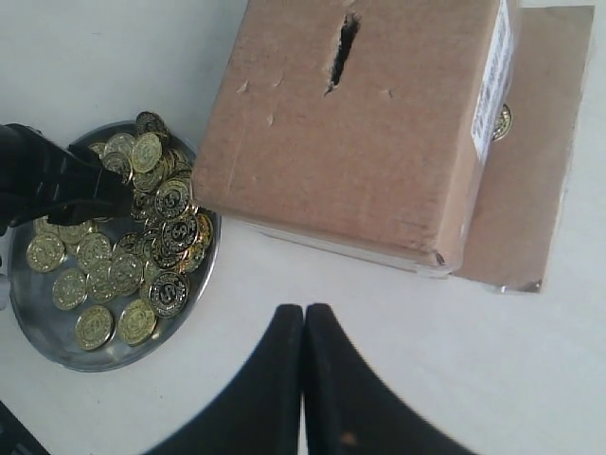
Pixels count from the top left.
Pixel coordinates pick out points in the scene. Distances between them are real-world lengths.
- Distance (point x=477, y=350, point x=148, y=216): 249 millimeters
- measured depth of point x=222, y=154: 246 millimeters
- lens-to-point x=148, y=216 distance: 359 millimeters
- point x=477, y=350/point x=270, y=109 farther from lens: Point x=477, y=350
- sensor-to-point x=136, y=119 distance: 382 millimeters
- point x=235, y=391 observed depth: 77 millimeters
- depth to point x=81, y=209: 324 millimeters
